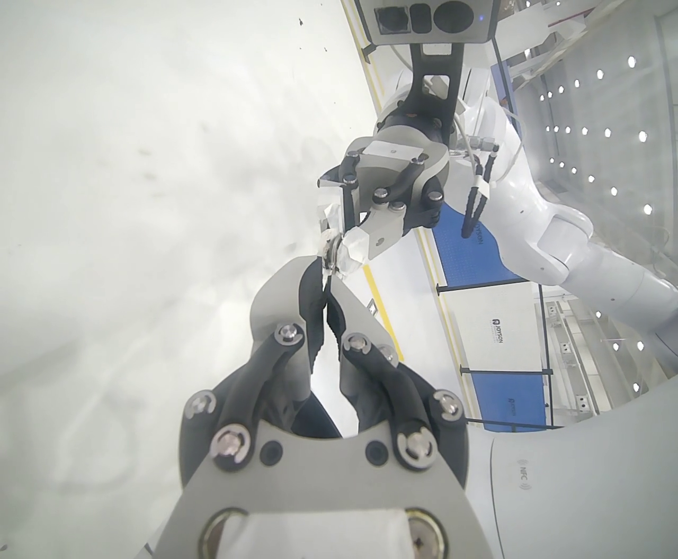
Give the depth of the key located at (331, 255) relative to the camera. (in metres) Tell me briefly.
Roughly 0.13 metres from the viewpoint.

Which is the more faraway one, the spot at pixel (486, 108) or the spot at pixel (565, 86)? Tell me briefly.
The spot at pixel (565, 86) is the more distant one.

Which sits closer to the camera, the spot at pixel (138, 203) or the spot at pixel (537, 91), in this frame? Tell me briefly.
The spot at pixel (138, 203), I think.

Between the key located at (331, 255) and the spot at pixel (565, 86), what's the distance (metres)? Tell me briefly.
I'd say 6.89 metres.

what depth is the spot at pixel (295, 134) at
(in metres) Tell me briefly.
I'd say 0.33 metres.

